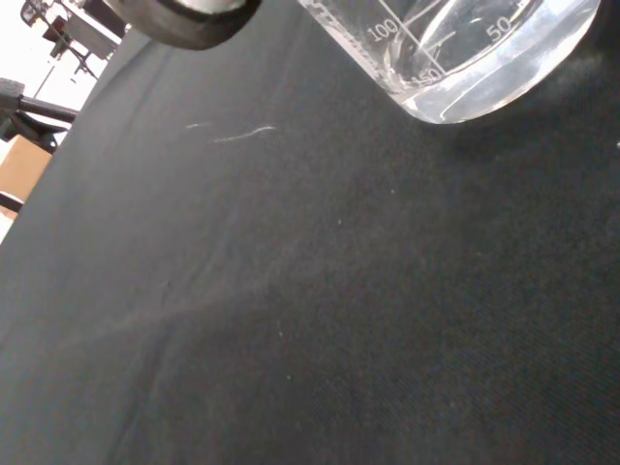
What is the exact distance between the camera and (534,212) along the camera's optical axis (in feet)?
0.434

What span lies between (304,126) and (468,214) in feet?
0.368

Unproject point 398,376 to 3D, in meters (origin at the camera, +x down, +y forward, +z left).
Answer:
(0.033, 0.135, -0.020)

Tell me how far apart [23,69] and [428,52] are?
5.005 meters

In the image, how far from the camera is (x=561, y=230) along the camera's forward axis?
12.5 cm

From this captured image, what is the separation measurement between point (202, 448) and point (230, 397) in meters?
0.016

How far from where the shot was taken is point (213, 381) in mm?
190

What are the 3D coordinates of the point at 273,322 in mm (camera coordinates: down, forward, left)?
(28, 183, 12)

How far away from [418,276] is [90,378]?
0.178m

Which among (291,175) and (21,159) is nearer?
(291,175)

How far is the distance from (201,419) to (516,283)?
0.350 feet

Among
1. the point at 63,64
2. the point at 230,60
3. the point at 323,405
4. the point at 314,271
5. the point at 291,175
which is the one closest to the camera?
the point at 323,405

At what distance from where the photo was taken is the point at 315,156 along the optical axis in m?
0.222

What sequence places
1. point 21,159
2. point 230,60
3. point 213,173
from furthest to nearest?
point 21,159 > point 230,60 > point 213,173

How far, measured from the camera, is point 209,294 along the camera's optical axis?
8.85 inches

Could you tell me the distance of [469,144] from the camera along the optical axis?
0.528 feet

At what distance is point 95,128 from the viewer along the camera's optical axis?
1.942 feet

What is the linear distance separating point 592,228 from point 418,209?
0.164 feet

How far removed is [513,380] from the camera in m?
0.114

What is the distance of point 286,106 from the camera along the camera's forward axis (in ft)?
0.879

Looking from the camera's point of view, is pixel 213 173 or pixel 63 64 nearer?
pixel 213 173

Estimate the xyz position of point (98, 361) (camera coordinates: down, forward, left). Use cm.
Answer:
(5.8, 26.7, 9.6)
